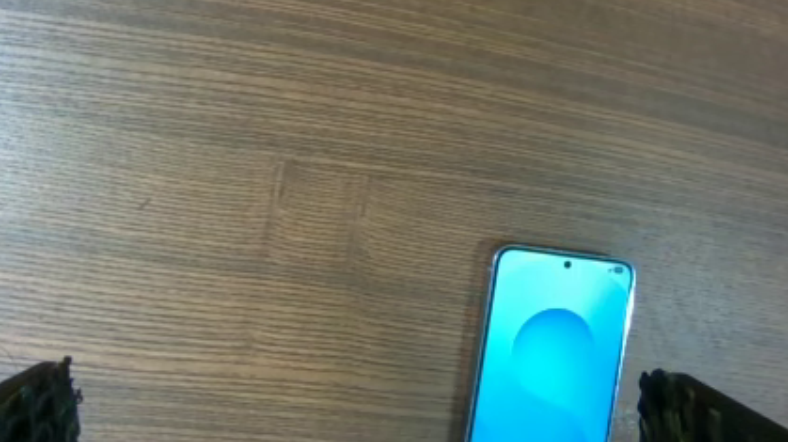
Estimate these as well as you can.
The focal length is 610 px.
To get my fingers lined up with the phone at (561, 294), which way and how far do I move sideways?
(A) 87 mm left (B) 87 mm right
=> B
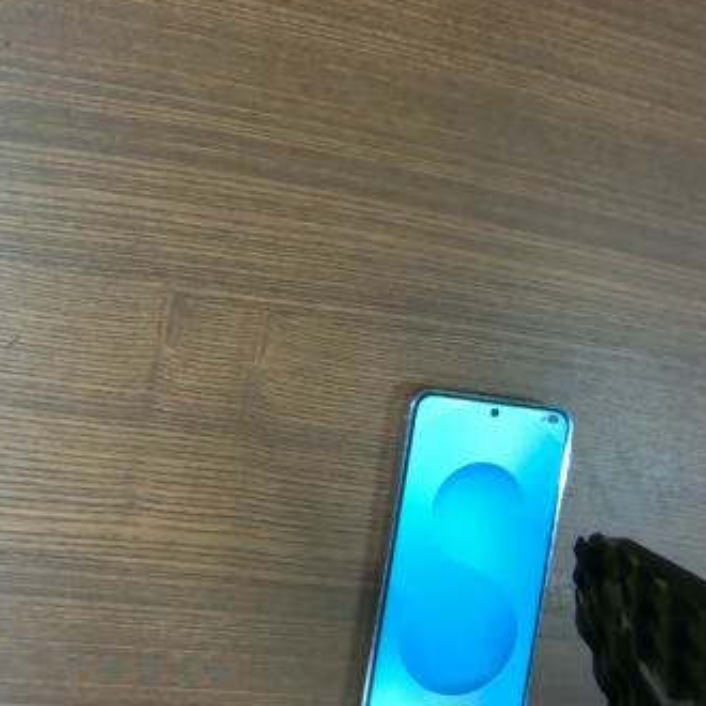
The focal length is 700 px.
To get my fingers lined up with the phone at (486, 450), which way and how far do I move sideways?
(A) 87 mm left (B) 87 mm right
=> B
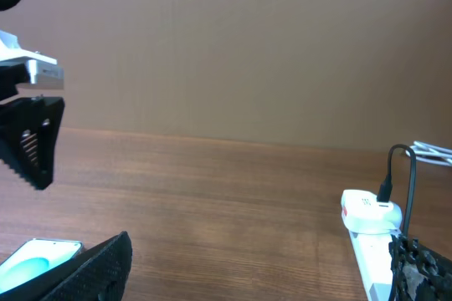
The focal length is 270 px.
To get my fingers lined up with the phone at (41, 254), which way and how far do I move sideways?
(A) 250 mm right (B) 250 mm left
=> B
